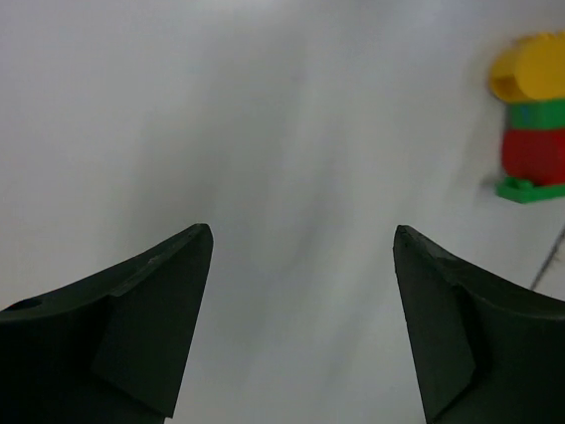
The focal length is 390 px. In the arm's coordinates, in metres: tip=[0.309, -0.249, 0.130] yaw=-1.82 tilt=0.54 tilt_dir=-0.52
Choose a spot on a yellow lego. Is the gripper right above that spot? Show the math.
Yellow lego: at (546, 66)
Spot straight below the gripper: (278, 149)
Gap right in the image ≈ 0.167 m
Gap up in the image ≈ 0.055 m
Image right, in the arm's axes = (cos(yaw), sin(yaw)) = (cos(-1.82), sin(-1.82)) = (-0.247, -0.969)
Image up, in the arm's axes = (-sin(yaw), cos(yaw)) = (0.969, -0.247)
Move = gap right × image right + gap up × image up = 0.167 × (-0.247, -0.969) + 0.055 × (0.969, -0.247) = (0.012, -0.175) m
New position = tip + move = (0.309, -0.249) + (0.012, -0.175) = (0.321, -0.424) m
Distance to move = √(0.012² + (-0.175)²) = 0.175 m
Lined up (within 0.02 m)? 0.175 ≥ 0.02, so no
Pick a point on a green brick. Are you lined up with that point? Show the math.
Green brick: at (557, 112)
Spot straight below the gripper: (278, 149)
Gap right in the image ≈ 0.179 m
Gap up in the image ≈ 0.026 m
Image right, in the arm's axes = (cos(yaw), sin(yaw)) = (cos(-1.82), sin(-1.82)) = (-0.247, -0.969)
Image up, in the arm's axes = (-sin(yaw), cos(yaw)) = (0.969, -0.247)
Move = gap right × image right + gap up × image up = 0.179 × (-0.247, -0.969) + 0.026 × (0.969, -0.247) = (-0.019, -0.180) m
New position = tip + move = (0.309, -0.249) + (-0.019, -0.180) = (0.290, -0.429) m
Distance to move = √((-0.019)² + (-0.180)²) = 0.181 m
Lined up (within 0.02 m)? 0.181 ≥ 0.02, so no
